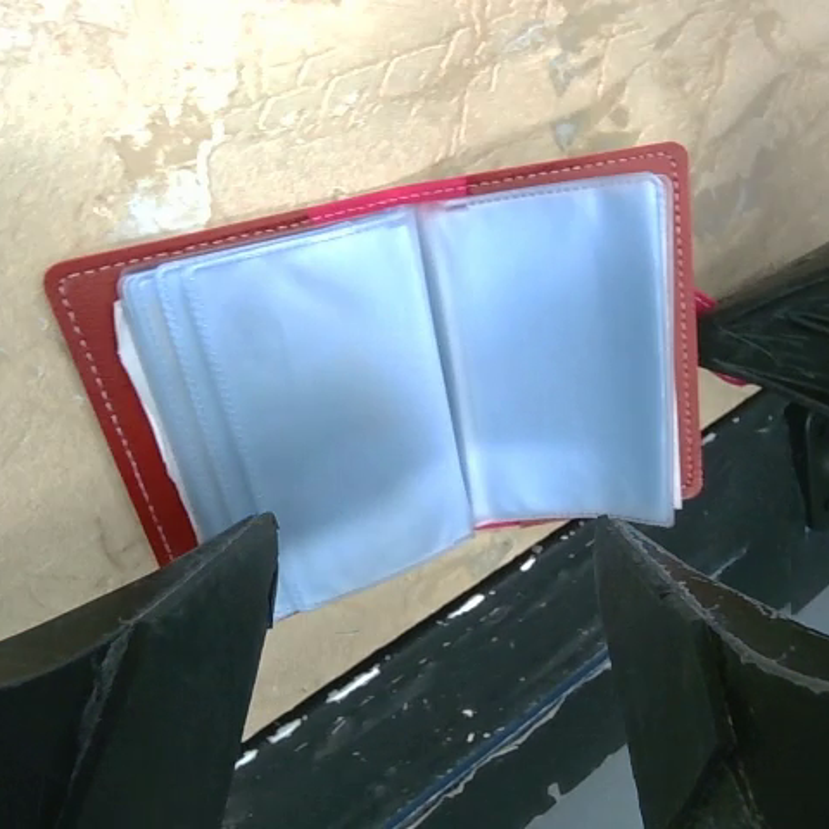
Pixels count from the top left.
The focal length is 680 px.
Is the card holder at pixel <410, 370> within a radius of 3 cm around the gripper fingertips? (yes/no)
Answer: no
